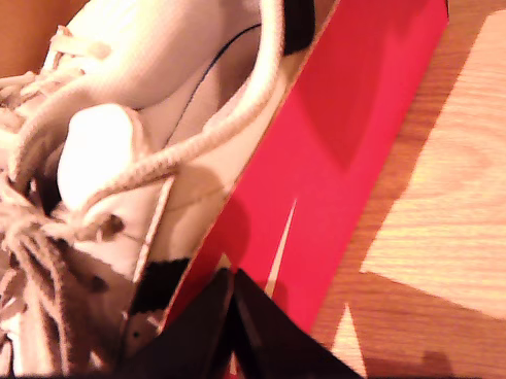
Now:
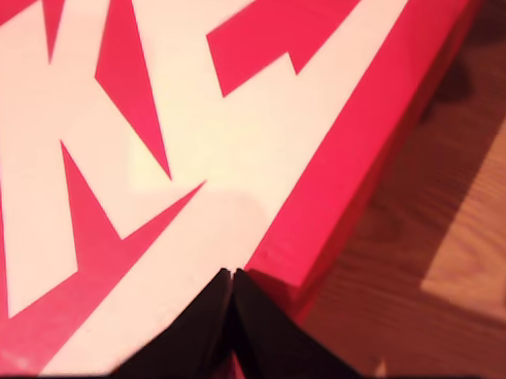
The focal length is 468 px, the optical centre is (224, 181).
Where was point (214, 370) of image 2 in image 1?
on the gripper
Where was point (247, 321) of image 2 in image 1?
on the gripper
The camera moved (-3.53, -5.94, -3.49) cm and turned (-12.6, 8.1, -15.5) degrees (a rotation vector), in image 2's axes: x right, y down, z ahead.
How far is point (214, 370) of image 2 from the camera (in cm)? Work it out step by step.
In image 1: it moves with the camera, so can't triangulate
Depth by eye ≈ 9.2 cm
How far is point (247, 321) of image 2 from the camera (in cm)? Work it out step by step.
In image 1: it moves with the camera, so can't triangulate
Depth by eye ≈ 9.8 cm
